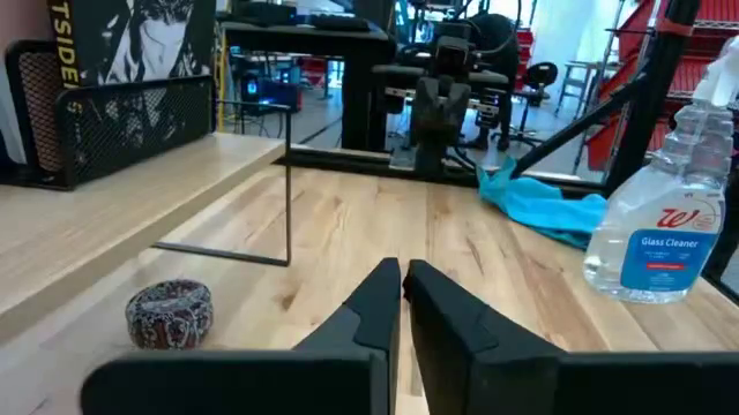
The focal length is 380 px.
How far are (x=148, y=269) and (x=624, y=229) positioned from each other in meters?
0.54

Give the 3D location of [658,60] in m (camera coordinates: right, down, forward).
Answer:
(0.485, -0.255, 0.628)

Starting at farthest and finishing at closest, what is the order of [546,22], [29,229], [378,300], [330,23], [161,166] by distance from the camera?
[546,22], [330,23], [161,166], [29,229], [378,300]

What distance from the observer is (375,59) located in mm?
1020

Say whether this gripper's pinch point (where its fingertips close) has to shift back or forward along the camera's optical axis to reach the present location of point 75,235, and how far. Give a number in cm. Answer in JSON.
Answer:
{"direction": "forward", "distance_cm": 8.8}

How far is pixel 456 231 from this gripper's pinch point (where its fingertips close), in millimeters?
475

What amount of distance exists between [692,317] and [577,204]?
247 millimetres

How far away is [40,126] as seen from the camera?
0.23 metres

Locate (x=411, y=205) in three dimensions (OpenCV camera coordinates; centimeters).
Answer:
(6.7, -0.9, 64.9)

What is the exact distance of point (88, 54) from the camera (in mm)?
220

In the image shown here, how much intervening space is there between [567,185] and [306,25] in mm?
849

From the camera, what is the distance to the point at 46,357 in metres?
0.30

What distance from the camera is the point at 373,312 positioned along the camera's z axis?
70 millimetres

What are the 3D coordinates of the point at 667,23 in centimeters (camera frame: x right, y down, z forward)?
(49.4, -31.4, 62.0)

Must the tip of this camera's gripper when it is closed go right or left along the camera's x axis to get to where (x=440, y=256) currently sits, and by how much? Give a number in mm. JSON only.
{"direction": "right", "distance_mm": 79}

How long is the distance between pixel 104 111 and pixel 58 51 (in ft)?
0.13

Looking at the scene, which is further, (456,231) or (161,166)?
(456,231)

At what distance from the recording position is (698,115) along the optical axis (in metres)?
0.37

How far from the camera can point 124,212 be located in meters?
0.22

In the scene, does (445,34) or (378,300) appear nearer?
(378,300)

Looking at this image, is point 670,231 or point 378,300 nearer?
point 378,300

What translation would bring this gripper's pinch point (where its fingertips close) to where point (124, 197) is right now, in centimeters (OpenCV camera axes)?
(-17.0, -2.7, 12.9)

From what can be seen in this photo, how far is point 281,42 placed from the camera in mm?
1137

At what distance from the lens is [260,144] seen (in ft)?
1.21

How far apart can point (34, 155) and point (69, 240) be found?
3.72 inches

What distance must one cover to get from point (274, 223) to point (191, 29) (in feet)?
0.97

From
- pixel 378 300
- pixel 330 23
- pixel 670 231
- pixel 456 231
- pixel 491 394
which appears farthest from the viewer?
pixel 330 23
